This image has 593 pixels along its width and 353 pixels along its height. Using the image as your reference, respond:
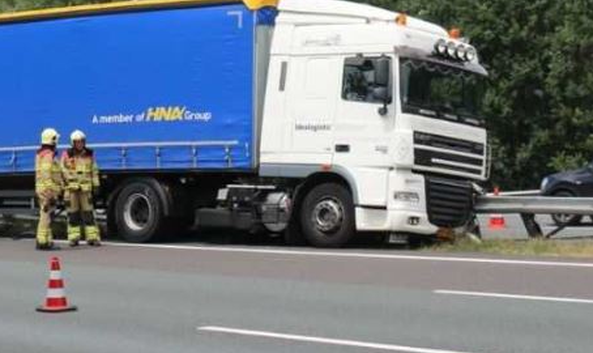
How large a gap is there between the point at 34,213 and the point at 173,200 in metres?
2.69

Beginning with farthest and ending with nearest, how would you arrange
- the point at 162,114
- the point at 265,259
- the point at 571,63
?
the point at 571,63, the point at 162,114, the point at 265,259

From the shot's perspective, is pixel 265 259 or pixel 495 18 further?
pixel 495 18

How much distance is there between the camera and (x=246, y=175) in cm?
2083

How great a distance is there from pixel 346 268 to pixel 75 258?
3986 mm

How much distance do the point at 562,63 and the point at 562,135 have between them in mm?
2524

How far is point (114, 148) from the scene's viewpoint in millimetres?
21394

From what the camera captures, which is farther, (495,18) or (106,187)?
(495,18)

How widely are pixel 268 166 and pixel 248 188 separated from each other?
539 mm

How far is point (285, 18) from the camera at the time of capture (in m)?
20.5

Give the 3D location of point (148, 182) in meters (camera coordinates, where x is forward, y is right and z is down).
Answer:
(21.16, -2.22, 0.09)

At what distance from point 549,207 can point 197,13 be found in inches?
224

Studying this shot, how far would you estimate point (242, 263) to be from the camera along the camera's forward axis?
679 inches

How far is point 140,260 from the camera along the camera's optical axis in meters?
17.7

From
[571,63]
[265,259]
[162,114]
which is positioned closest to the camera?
[265,259]

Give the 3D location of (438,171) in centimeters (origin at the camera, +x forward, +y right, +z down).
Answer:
(2005, 196, -7)

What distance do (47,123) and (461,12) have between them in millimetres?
28183

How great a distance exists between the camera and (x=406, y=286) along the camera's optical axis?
14041mm

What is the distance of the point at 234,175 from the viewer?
2100 centimetres

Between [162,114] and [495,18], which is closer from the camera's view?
[162,114]

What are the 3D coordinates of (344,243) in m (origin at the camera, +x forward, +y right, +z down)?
(19.74, 0.64, 0.92)

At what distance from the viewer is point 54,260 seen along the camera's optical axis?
1230cm

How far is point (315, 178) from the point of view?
2018cm
